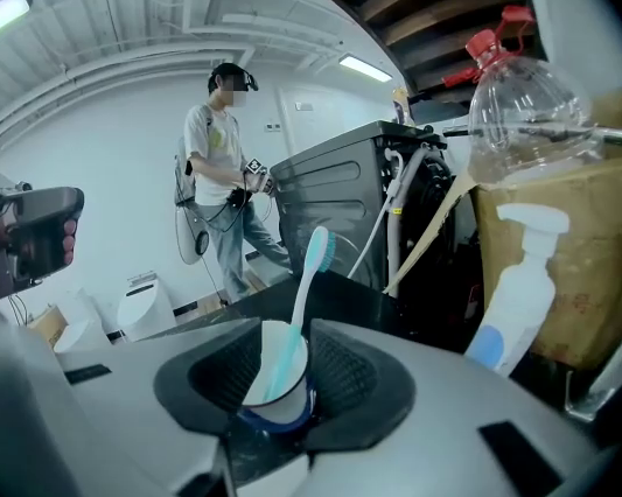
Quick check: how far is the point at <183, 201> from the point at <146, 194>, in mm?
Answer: That's roughly 1026 mm.
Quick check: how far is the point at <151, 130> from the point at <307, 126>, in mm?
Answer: That's roughly 1973 mm.
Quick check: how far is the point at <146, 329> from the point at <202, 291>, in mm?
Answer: That's roughly 831 mm.
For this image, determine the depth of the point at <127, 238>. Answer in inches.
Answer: Close to 48.6 in.
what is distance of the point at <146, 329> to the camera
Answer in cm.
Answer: 98.7 cm from the camera.
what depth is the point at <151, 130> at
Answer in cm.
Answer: Somewhere near 113.4 cm.
